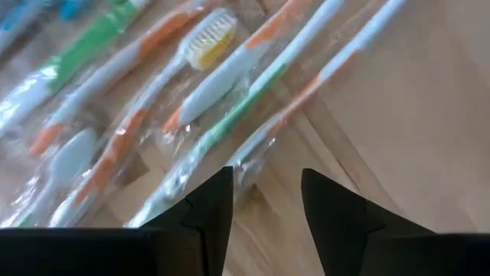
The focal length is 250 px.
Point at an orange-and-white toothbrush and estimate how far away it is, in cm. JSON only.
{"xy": [243, 58], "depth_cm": 12.7}
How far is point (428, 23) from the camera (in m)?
0.130
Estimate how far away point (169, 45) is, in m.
0.132
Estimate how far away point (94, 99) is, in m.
0.135
